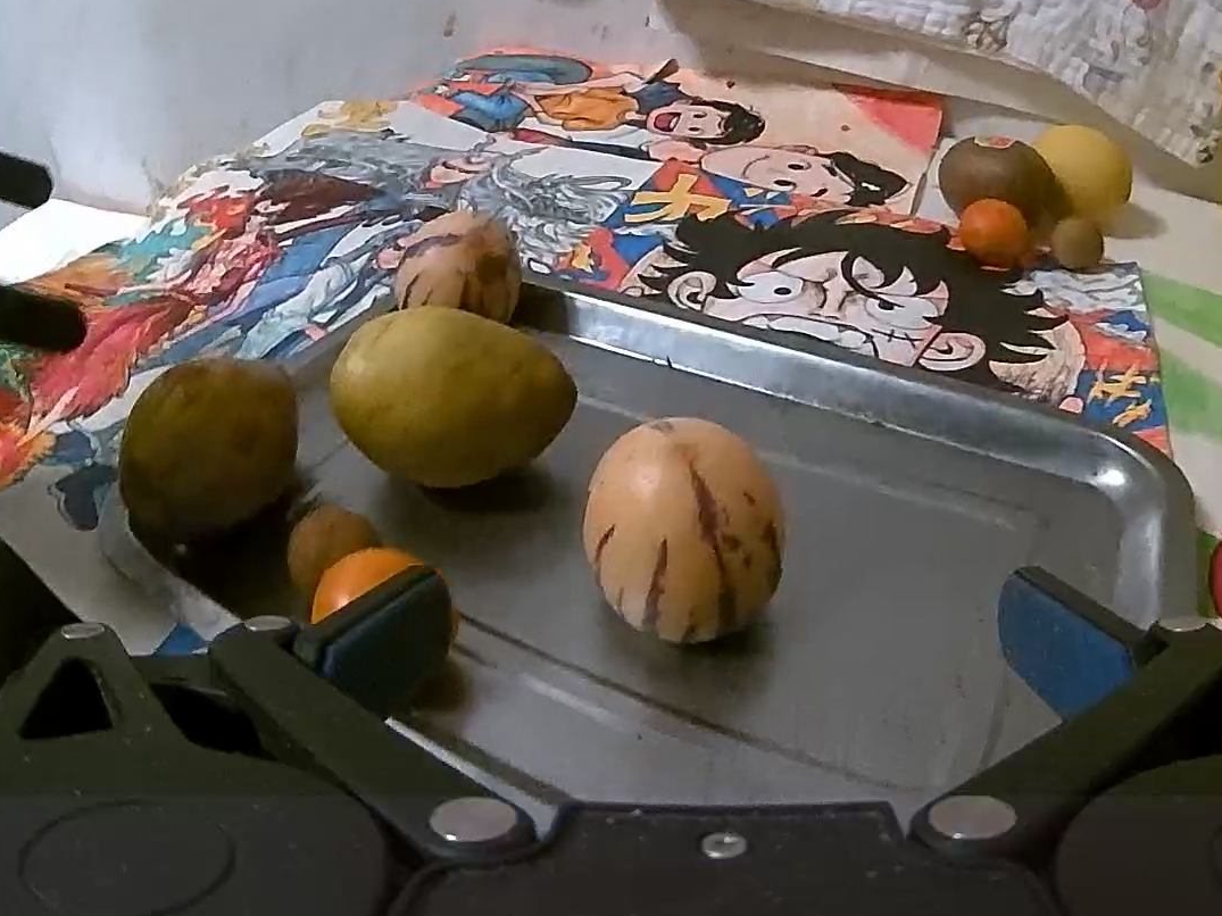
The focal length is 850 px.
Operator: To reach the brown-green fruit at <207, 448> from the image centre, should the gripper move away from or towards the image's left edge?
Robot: towards
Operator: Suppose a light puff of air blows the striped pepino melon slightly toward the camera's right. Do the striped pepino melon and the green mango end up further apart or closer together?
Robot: further apart
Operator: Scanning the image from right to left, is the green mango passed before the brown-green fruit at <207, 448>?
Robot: yes
